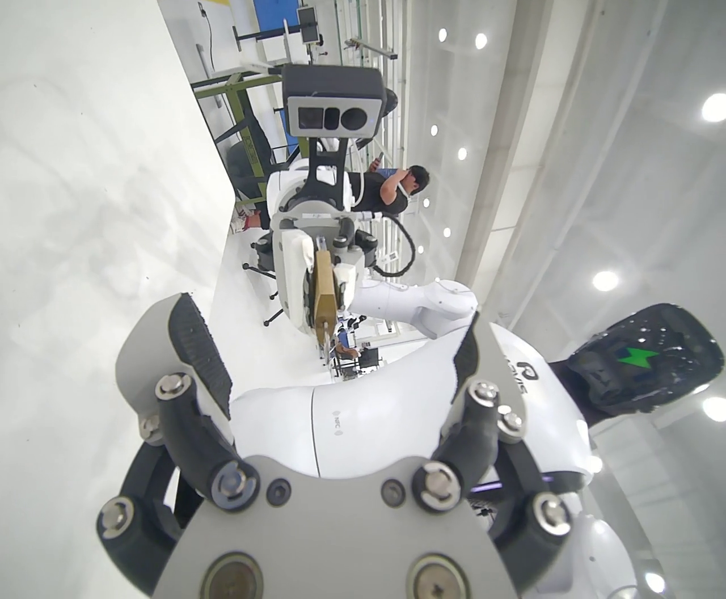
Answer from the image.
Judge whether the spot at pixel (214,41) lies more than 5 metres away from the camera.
No.
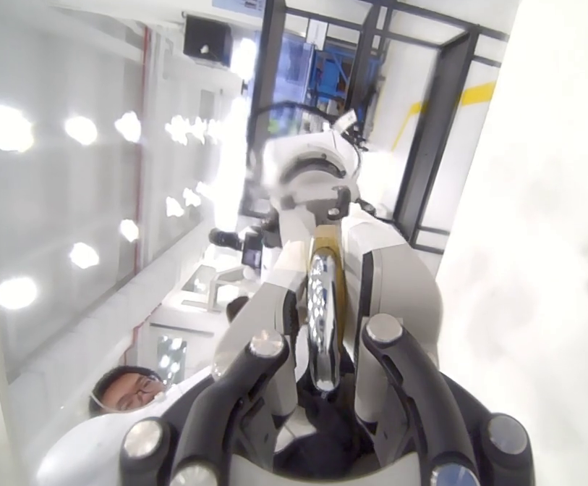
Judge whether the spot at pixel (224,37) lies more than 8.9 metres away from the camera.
No.
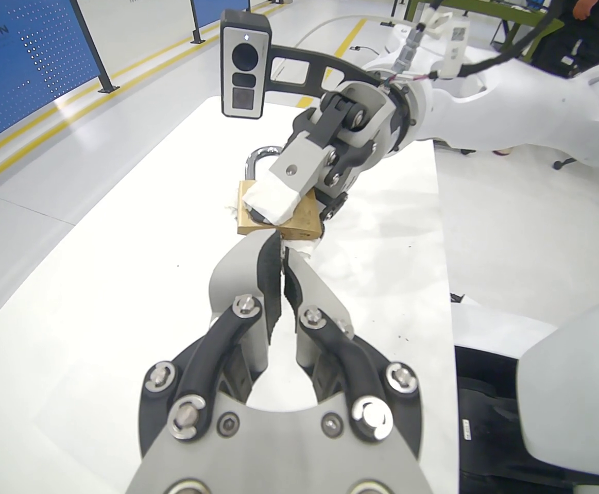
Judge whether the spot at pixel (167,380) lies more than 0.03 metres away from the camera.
Yes.
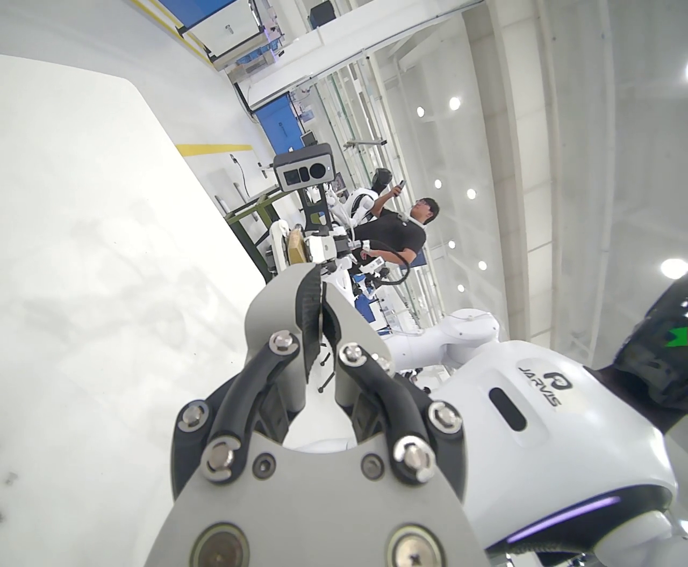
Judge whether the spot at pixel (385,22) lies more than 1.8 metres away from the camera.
Yes.
